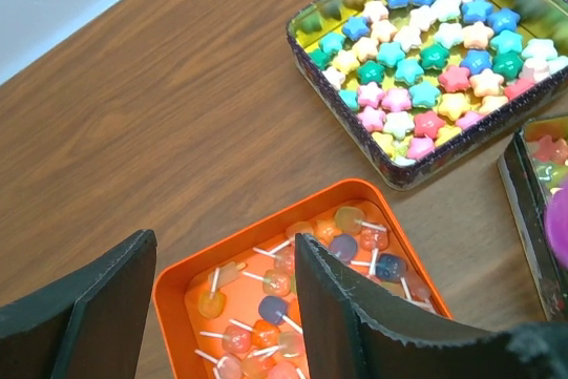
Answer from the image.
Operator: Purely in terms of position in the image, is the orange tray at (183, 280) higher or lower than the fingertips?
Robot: lower
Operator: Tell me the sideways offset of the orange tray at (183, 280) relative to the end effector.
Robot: left 45 mm
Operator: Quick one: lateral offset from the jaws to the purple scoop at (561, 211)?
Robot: right 131 mm
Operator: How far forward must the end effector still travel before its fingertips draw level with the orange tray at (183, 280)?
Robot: 83 mm
